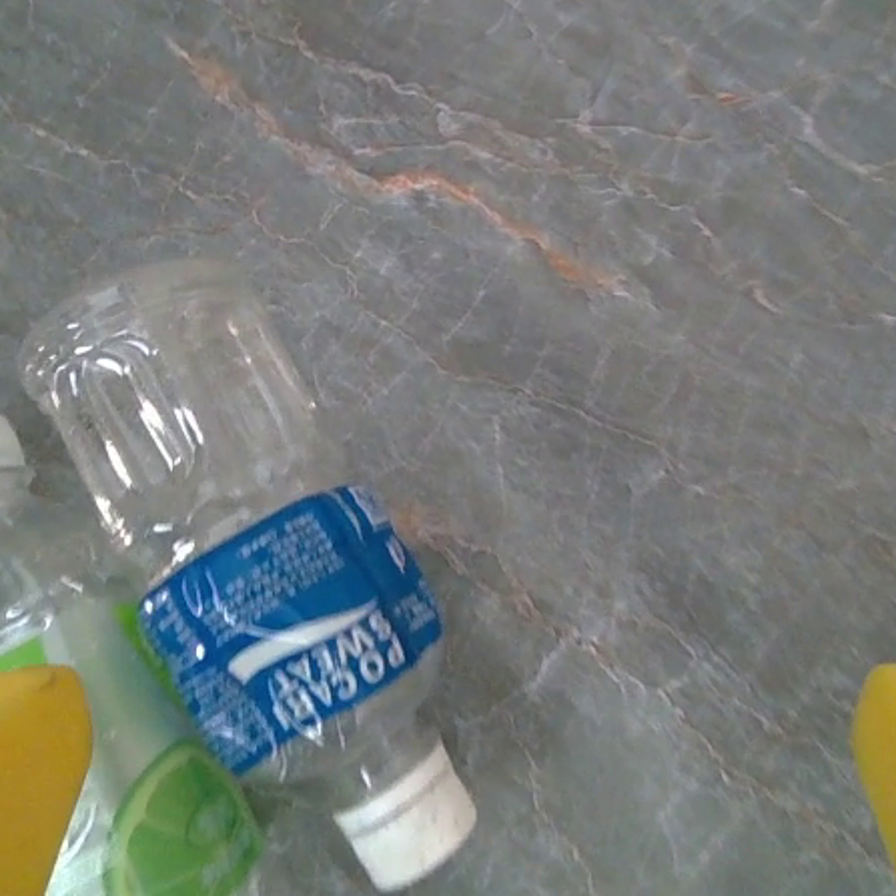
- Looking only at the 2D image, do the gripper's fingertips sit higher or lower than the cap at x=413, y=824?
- The gripper's fingertips are higher in the 2D image.
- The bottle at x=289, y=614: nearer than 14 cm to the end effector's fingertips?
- yes
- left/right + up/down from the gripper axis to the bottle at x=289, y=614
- To center the bottle at x=289, y=614 on the tool axis, the gripper moves 4.0 cm to the left and 4.4 cm down.
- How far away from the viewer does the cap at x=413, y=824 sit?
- I'd estimate 18.1 cm.
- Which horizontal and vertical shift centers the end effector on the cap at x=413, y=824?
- 1.3 cm to the left and 9.3 cm down, roughly.
